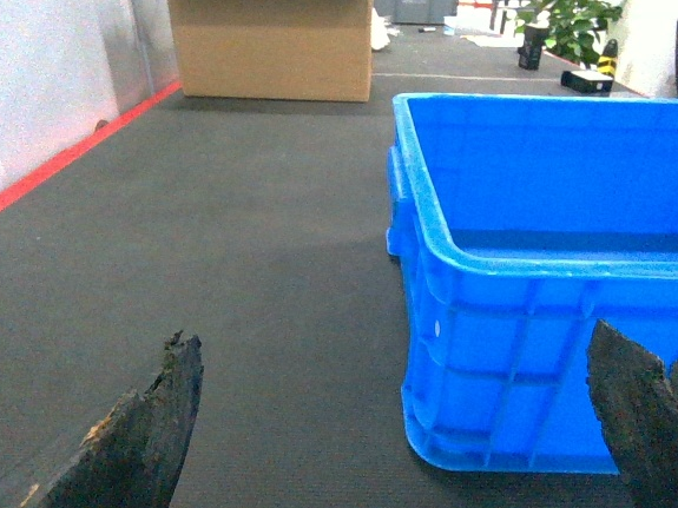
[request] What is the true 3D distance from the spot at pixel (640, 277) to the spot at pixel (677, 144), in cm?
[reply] 37.7 cm
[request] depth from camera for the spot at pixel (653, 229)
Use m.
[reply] 0.547 m
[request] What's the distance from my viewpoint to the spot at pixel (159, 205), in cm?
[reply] 65.8 cm
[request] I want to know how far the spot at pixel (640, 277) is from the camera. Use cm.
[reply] 21.5 cm
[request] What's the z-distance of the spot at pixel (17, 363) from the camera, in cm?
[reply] 39.7 cm
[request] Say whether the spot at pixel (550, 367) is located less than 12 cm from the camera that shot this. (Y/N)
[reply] N
